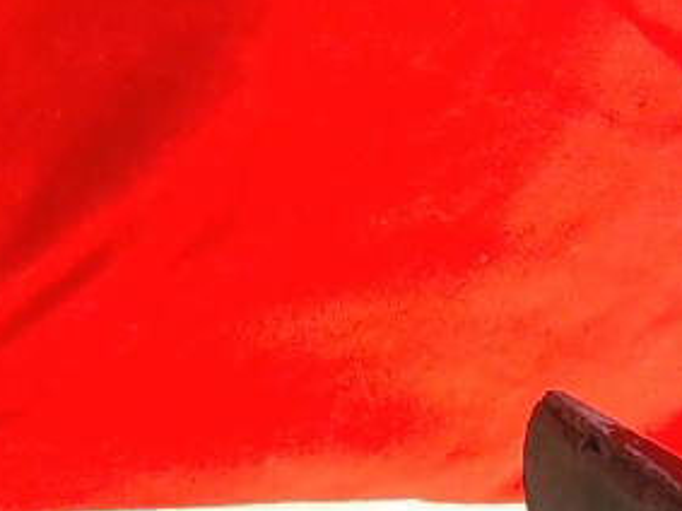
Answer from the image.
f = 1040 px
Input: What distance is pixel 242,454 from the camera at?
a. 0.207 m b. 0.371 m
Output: a
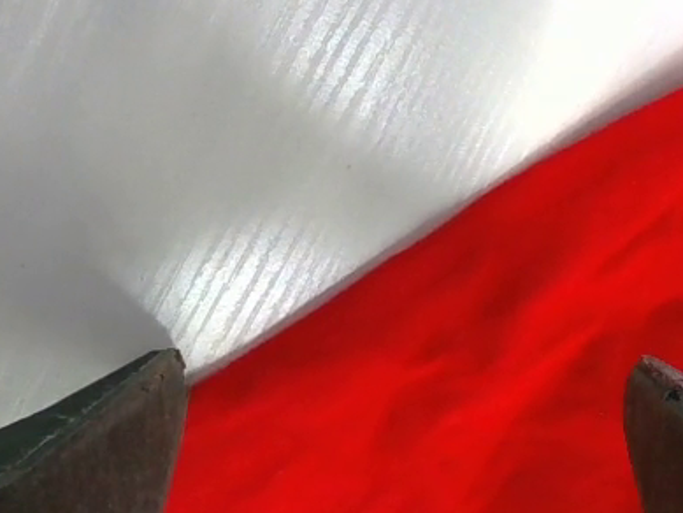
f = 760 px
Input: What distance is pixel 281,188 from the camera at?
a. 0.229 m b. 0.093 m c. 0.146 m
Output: c
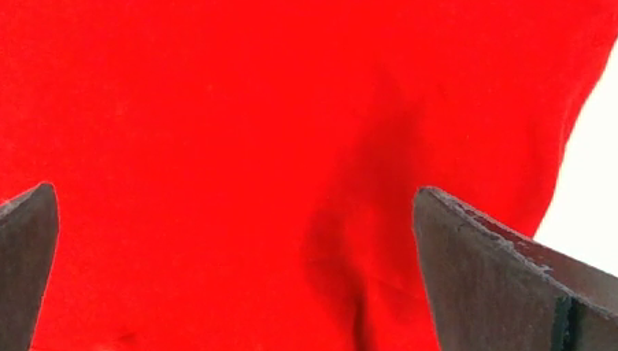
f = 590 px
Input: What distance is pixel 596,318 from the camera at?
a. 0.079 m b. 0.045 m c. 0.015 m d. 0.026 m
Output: a
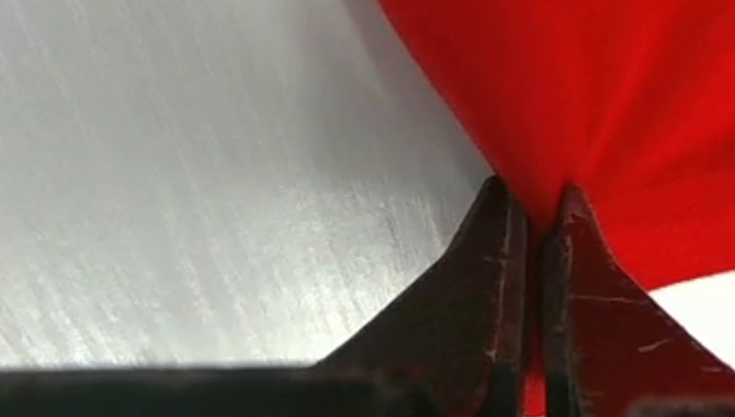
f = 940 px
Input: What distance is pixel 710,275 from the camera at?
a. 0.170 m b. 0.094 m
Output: a
